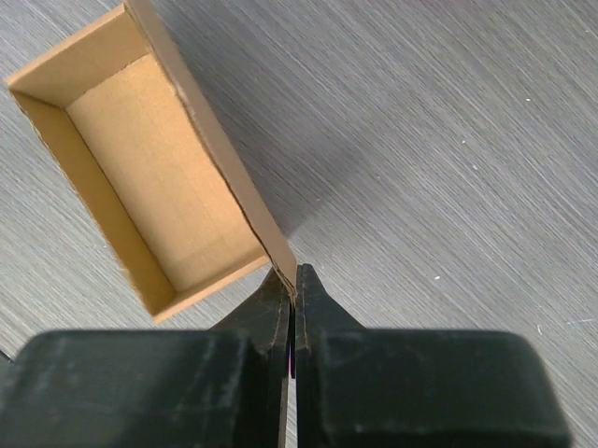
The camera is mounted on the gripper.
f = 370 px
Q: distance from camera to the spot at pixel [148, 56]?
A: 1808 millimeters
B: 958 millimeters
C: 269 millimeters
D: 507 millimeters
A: C: 269 millimeters
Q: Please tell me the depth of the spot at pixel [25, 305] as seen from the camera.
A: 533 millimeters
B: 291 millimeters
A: B: 291 millimeters
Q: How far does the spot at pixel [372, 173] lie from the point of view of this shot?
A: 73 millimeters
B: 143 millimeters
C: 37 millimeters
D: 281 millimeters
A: D: 281 millimeters
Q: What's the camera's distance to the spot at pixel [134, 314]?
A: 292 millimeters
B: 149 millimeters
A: A: 292 millimeters
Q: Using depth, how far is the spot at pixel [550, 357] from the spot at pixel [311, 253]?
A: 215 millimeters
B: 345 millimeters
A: A: 215 millimeters
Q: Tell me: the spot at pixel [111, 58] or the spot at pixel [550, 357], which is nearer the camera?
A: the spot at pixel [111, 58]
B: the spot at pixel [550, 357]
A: A: the spot at pixel [111, 58]
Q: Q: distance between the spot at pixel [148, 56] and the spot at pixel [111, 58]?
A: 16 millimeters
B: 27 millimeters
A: B: 27 millimeters
